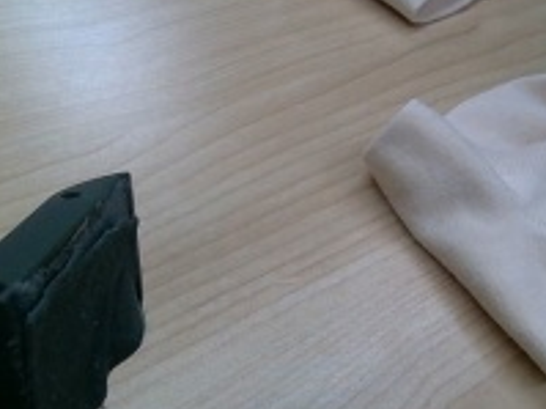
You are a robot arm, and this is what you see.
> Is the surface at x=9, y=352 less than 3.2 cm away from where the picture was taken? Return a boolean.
False
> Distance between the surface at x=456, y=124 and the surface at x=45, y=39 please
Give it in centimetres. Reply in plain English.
The real-world distance between the surface at x=456, y=124 and the surface at x=45, y=39 is approximately 15.0 cm.
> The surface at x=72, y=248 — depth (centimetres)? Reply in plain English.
In this image, the depth of the surface at x=72, y=248 is roughly 8.0 cm.
